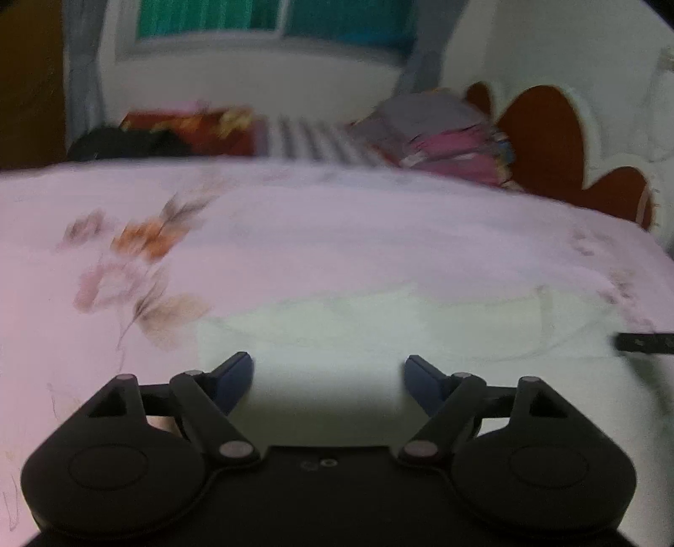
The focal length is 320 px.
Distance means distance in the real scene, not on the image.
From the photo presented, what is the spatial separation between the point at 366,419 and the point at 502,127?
5.425 ft

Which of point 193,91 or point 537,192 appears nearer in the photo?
point 537,192

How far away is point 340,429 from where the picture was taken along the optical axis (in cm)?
13.1

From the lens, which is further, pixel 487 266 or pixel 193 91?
pixel 193 91

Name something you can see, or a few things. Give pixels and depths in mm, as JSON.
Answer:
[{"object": "pink floral bedspread", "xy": [294, 235], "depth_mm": 231}, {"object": "cream-white cloth", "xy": [379, 332], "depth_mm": 178}]

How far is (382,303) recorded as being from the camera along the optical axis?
7.70 inches

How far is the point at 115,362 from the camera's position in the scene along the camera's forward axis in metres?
0.129

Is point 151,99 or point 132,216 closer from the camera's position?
point 132,216

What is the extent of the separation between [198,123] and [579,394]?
122.6 cm

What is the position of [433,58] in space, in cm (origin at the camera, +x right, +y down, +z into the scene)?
(57.0, -127.1, 134.6)

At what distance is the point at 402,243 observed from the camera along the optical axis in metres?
0.250

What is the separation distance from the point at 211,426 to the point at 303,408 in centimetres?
7.4

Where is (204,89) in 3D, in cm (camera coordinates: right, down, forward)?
(-65.5, -100.4, 127.9)

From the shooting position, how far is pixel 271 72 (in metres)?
1.321

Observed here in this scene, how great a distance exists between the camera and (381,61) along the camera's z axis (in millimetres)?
1392

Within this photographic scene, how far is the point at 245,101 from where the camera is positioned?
138.4 cm

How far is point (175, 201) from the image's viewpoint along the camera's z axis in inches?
9.38
